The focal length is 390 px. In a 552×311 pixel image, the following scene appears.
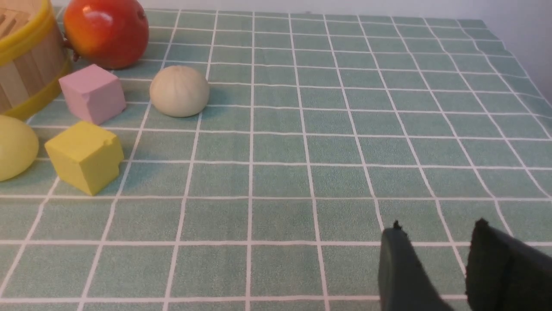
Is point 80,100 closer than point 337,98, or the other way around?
point 80,100

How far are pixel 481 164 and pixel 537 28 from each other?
0.365 meters

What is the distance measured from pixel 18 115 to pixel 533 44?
2.216ft

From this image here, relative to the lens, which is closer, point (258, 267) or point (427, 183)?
point (258, 267)

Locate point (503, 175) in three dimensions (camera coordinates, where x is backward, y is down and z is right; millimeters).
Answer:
(-338, 11, 189)

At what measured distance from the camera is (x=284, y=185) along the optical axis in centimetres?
31.2

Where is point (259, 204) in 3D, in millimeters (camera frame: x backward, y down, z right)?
(-296, 32, -19)

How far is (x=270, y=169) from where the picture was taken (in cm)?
32.4

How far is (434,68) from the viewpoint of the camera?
0.460 meters

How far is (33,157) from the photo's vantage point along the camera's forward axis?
302 mm

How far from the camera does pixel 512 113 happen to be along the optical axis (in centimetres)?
40.4

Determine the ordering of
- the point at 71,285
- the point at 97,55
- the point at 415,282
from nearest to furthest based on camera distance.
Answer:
the point at 415,282
the point at 71,285
the point at 97,55

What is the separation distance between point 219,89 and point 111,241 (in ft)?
0.637

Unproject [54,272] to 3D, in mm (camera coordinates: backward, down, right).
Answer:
(-246, 69, -144)

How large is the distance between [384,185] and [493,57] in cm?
28.7

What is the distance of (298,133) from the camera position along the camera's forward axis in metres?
0.360

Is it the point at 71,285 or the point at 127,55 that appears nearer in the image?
the point at 71,285

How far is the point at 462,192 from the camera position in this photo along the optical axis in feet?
1.050

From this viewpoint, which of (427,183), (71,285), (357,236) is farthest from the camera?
(427,183)

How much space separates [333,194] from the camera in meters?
0.309

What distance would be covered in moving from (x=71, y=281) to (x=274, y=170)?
0.530 feet

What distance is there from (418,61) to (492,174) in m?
0.187

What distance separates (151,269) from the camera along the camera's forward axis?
25.2 cm
